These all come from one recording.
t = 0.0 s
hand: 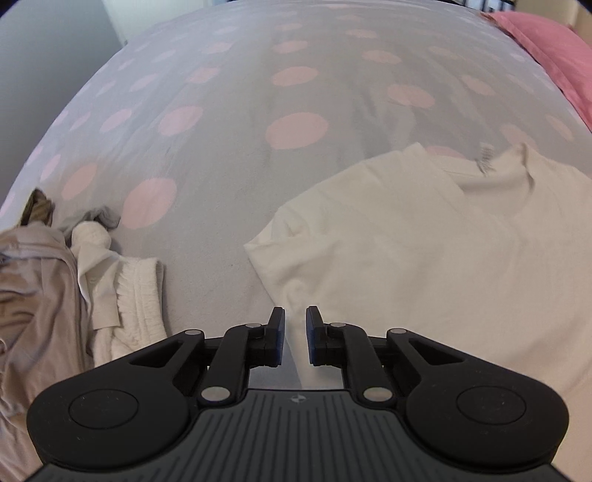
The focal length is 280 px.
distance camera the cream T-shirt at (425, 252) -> 21.9 cm.
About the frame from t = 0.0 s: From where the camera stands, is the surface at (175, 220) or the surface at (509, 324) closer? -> The surface at (509, 324).
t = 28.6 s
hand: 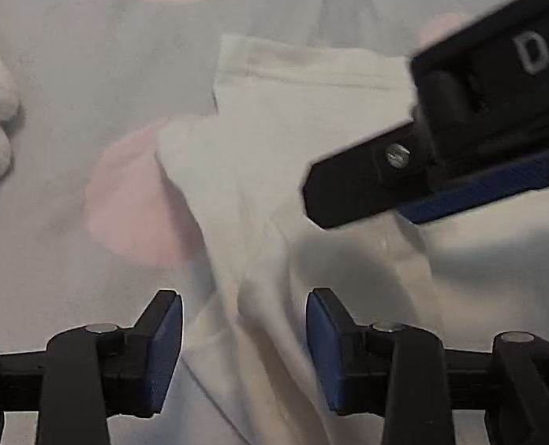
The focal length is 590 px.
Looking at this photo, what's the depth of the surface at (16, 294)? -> 21.1 cm.
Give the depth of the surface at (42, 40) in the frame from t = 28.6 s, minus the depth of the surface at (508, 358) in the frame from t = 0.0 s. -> 12.2 cm.
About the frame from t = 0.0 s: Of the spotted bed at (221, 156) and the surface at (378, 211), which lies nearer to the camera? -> The surface at (378, 211).
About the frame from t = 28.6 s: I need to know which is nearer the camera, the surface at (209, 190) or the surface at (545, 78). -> The surface at (545, 78).
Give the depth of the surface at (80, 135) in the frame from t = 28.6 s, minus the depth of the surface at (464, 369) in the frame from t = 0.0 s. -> 18.8 cm.
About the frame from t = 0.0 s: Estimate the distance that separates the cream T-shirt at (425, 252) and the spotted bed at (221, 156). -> 23.8 cm.
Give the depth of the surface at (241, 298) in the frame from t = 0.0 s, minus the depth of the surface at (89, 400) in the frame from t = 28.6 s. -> 13.6 cm.
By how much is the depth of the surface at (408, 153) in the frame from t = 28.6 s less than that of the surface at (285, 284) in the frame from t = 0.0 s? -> 7.9 cm.
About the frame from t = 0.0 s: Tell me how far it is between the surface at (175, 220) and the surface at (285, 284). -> 13.6 cm.
